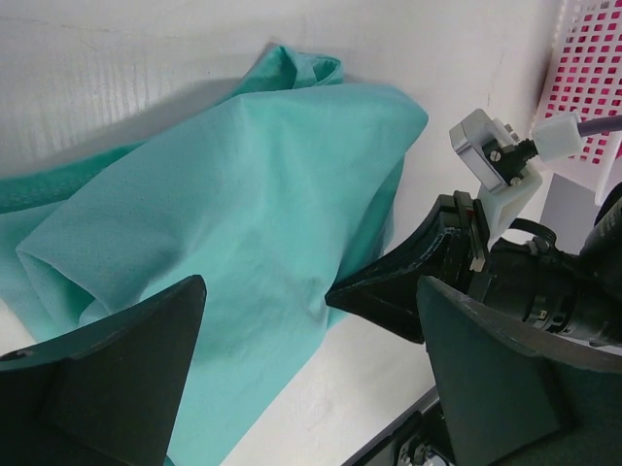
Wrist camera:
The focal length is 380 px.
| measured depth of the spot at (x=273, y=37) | 212mm |
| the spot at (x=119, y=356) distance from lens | 86mm |
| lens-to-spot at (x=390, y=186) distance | 297mm |
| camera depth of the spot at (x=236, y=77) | 206mm |
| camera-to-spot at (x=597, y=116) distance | 417mm |
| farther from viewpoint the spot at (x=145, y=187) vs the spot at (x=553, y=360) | the spot at (x=145, y=187) |
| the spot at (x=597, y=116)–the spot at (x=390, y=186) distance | 303mm |
